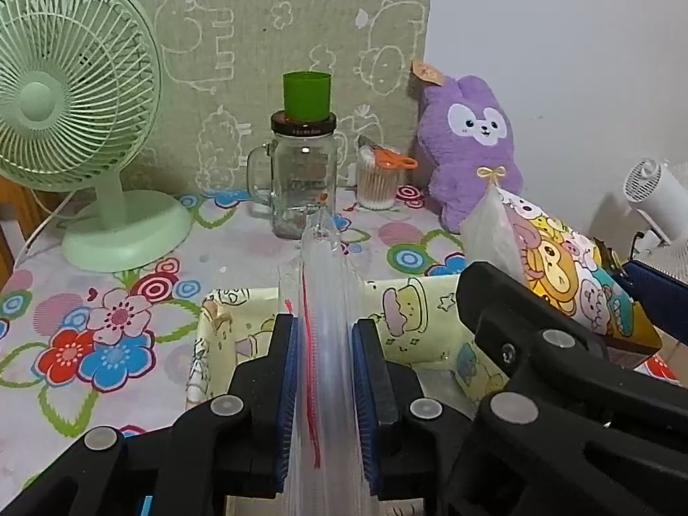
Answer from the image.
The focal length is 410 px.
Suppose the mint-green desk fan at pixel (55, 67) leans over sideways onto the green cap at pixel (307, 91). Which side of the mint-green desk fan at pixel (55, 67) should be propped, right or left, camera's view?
Right.
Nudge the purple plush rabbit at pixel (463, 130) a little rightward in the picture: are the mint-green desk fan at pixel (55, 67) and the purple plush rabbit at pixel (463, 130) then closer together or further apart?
Further apart.
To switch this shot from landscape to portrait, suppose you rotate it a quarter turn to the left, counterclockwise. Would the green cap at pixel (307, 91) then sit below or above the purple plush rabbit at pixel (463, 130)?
Below.
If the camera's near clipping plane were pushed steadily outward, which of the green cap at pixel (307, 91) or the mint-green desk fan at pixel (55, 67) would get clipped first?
The mint-green desk fan.
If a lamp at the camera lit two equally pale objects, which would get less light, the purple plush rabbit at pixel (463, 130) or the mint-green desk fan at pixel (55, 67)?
The purple plush rabbit.
